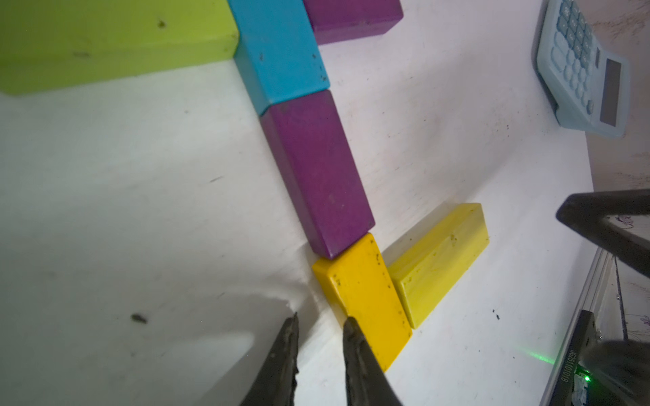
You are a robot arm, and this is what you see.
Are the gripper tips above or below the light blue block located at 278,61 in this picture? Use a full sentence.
The gripper tips appear below the light blue block located at 278,61 in the picture.
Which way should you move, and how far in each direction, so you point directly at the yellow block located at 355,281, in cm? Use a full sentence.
The sideways and vertical offset from the gripper's axis to the yellow block located at 355,281 is 1.5 centimeters right and 1.4 centimeters up.
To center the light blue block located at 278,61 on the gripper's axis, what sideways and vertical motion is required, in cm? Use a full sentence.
Depth aside, aligning with the light blue block located at 278,61 needs a move of 1.5 centimeters left and 9.3 centimeters up.
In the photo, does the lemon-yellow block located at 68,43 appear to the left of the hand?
yep
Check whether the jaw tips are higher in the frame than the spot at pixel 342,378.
Yep.
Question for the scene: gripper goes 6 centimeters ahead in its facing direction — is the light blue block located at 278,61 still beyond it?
nope
